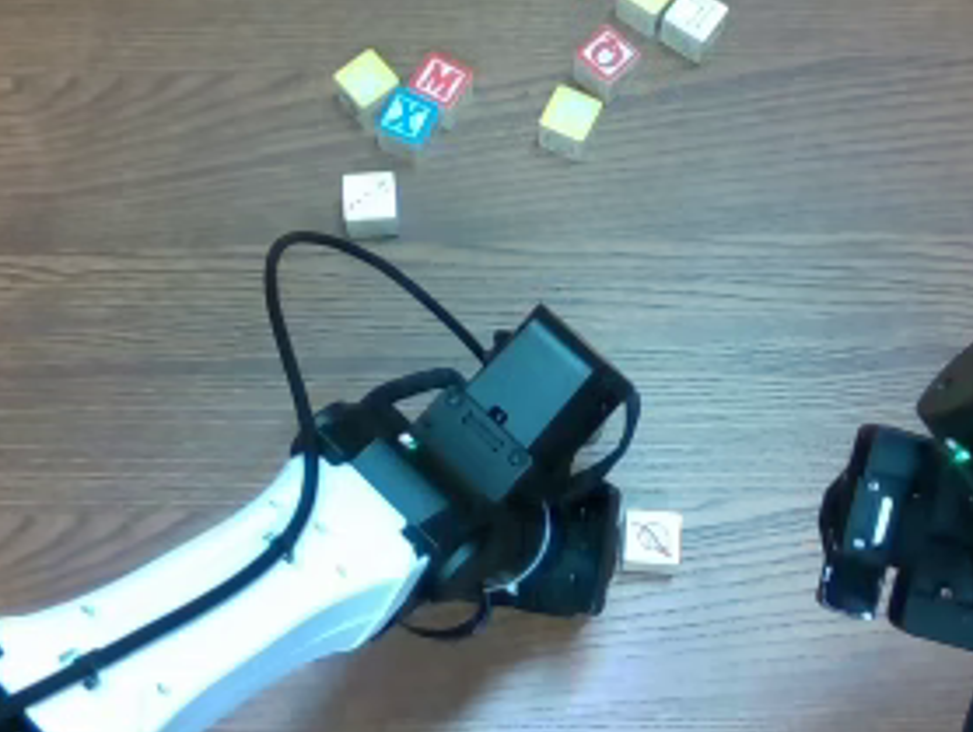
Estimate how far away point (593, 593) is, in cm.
75.1
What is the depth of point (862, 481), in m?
0.553
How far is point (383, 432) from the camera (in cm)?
61.8
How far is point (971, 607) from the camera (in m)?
0.535
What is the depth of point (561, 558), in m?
0.763
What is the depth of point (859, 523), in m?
0.553
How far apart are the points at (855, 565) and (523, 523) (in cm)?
19.5
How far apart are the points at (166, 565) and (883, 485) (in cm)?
24.6
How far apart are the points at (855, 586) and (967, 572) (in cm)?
4.0
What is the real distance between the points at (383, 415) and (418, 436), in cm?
1.6
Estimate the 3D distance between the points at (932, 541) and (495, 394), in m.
0.198
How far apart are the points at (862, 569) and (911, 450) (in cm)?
4.5
